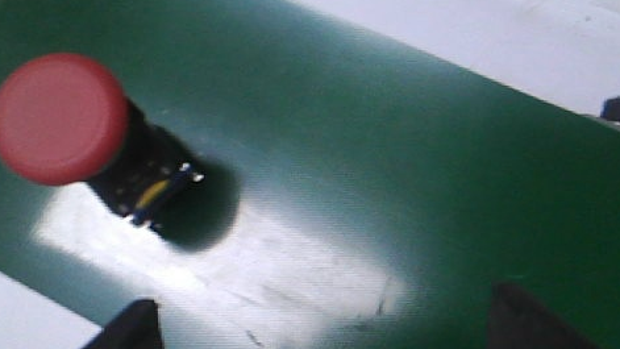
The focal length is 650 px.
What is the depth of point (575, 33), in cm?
32.4
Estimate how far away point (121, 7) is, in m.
0.27
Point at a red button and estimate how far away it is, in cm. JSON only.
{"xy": [57, 115], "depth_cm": 16.9}
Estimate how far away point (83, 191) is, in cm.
25.0
